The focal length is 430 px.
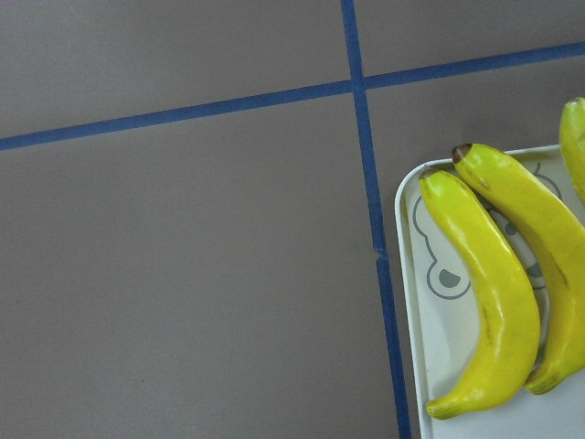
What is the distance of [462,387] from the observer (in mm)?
319

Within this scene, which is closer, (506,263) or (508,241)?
(506,263)

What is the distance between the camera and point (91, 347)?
0.366 m

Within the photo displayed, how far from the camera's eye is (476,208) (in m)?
0.301

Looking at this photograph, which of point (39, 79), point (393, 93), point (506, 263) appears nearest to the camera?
point (506, 263)

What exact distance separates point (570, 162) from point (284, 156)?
0.681ft

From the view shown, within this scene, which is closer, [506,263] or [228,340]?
[506,263]

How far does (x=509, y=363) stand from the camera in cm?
30.5

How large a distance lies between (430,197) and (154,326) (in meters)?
0.247

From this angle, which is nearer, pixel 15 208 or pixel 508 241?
pixel 508 241

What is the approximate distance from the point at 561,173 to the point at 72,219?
0.397m

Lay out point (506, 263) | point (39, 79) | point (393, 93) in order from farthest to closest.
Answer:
1. point (39, 79)
2. point (393, 93)
3. point (506, 263)

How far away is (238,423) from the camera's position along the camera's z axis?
14.18 inches

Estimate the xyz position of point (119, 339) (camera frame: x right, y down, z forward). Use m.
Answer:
(-0.149, 0.101, 0.364)

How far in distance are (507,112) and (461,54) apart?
5.7 cm

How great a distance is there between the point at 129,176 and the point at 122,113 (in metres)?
0.052

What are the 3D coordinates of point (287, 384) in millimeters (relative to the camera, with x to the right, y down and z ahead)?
(-5, 136, 355)

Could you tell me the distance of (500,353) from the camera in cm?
30.6

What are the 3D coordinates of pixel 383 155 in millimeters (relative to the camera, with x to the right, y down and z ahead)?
(71, -53, 336)

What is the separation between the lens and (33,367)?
0.372 m

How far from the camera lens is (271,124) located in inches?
13.43

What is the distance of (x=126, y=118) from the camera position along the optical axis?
0.351m
